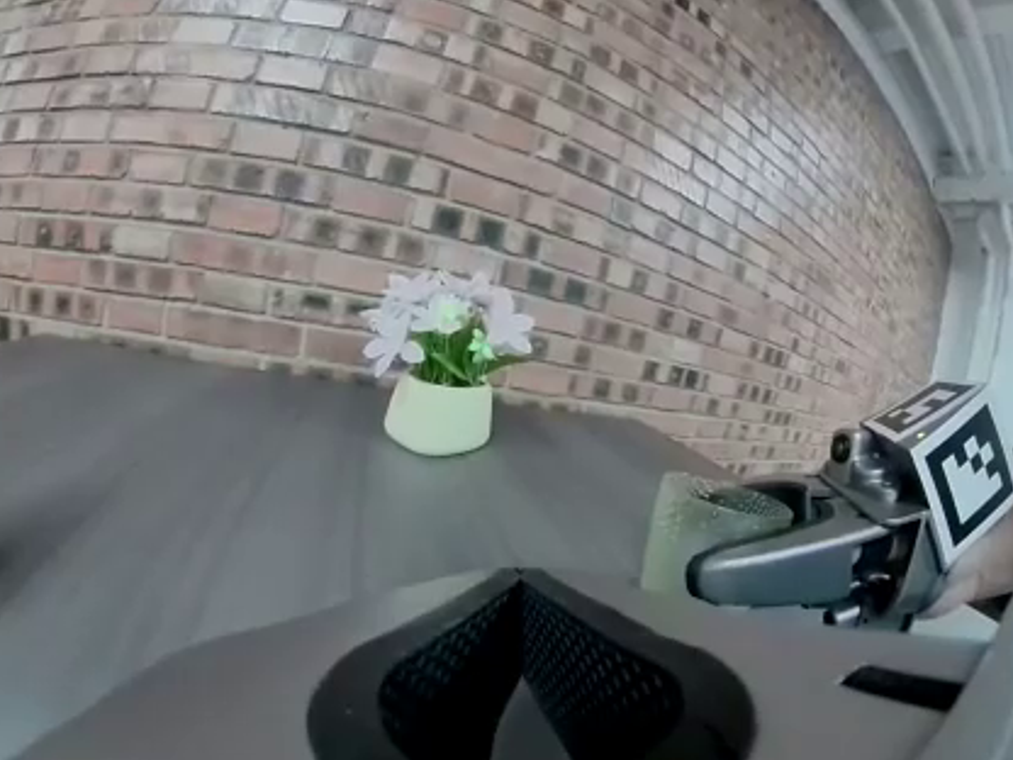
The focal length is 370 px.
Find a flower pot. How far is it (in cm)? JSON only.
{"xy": [427, 420], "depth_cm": 38.3}
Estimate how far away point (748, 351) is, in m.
0.93
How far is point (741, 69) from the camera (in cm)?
71.0
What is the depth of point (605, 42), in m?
0.58
